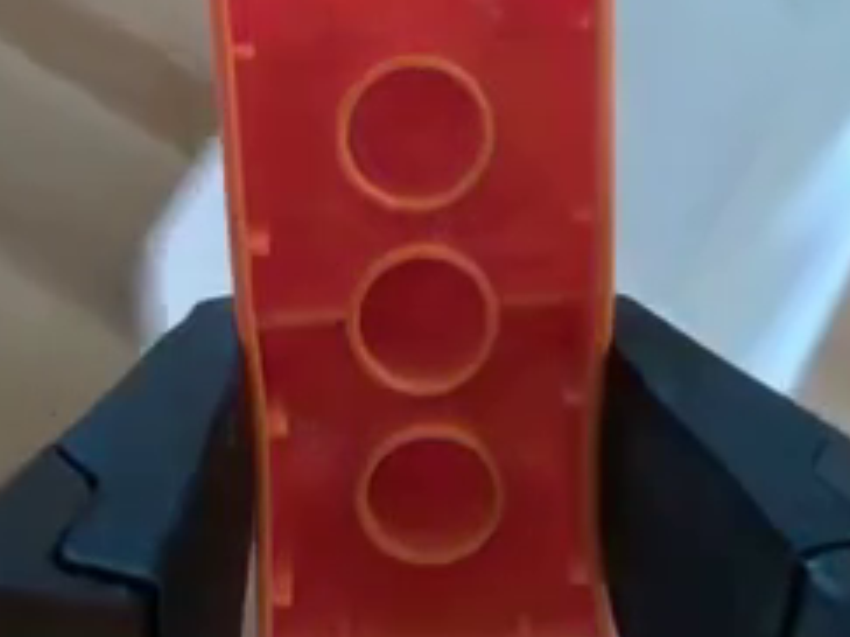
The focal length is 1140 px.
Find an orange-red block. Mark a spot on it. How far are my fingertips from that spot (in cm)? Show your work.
Where the fingertips would meet: at (412, 346), depth ≈ 10.9 cm
Orange-red block: at (414, 47), depth ≈ 8.9 cm
Forward = object depth − fingertip depth = 8.9 − 10.9 = -2.0 cm
Right of the fingertips ≈ -0.2 cm
Down from the fingertips ≈ -2.7 cm
Straight-line distance = √(forward² + right² + down²) = √((-2.0)² + (-0.2)² + (-2.7)²) = 3.4 cm
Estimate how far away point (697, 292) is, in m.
0.305
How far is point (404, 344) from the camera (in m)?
0.092
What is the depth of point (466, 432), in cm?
9.2
